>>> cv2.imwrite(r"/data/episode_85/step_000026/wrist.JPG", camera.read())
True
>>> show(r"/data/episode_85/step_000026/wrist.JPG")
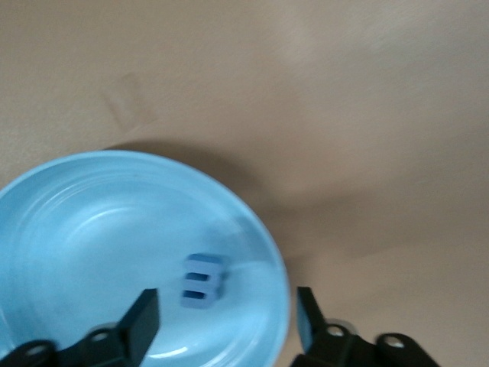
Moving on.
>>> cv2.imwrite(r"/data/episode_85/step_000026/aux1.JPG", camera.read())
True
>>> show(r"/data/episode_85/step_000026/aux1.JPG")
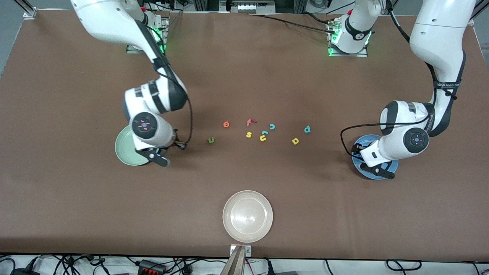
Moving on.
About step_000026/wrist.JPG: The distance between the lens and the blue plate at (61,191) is 17.9 cm.
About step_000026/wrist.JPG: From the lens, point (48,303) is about 20.1 cm away.
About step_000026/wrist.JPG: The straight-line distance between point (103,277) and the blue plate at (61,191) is 6.4 cm.
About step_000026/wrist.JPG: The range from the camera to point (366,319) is 21.5 cm.
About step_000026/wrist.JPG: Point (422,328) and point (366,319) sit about 4.3 cm from each other.
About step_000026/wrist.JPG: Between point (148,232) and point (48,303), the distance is 8.8 cm.
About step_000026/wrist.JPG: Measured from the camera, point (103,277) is 19.9 cm away.
